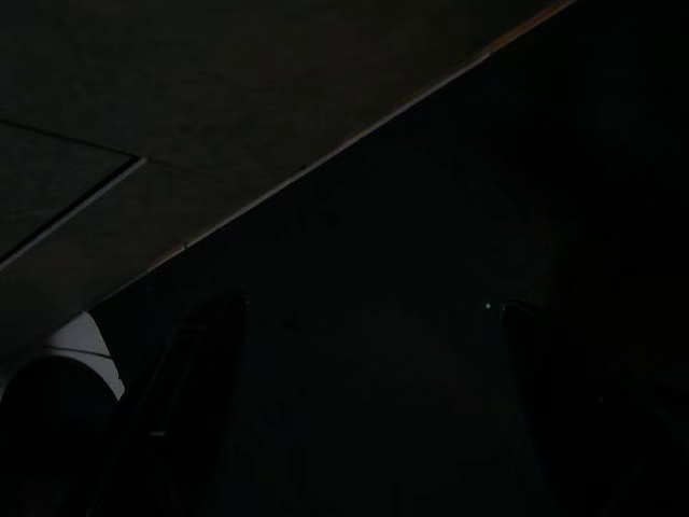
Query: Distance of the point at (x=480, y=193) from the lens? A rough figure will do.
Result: approx. 24 inches
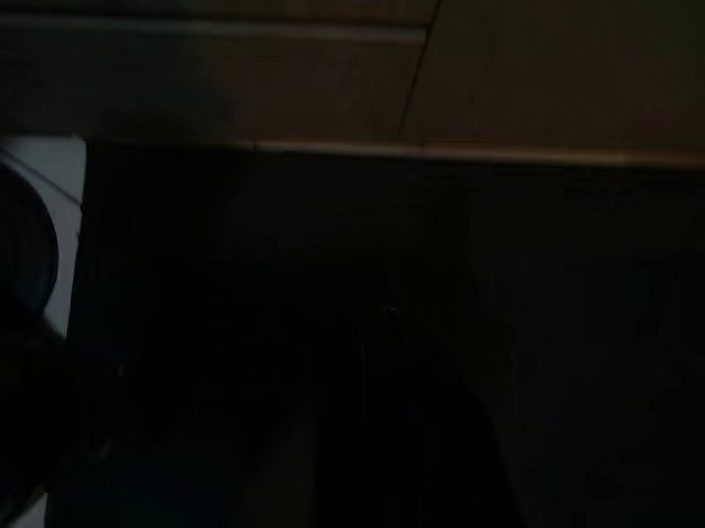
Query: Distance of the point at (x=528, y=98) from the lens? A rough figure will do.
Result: approx. 17 inches
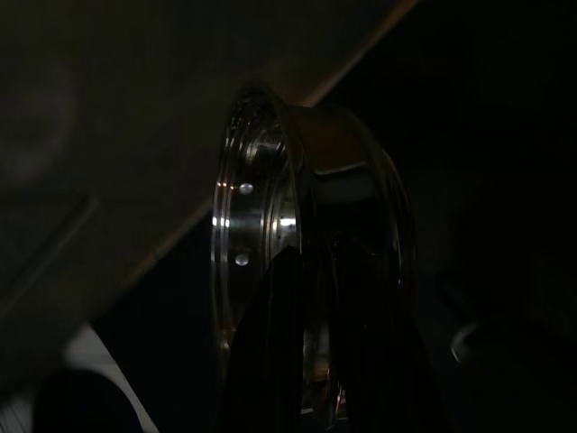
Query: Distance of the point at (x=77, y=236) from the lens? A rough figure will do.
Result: approx. 16 inches
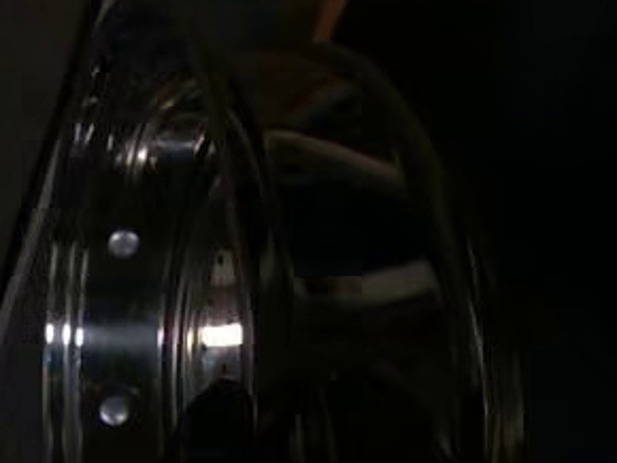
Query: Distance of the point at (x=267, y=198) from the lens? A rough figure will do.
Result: approx. 4 inches
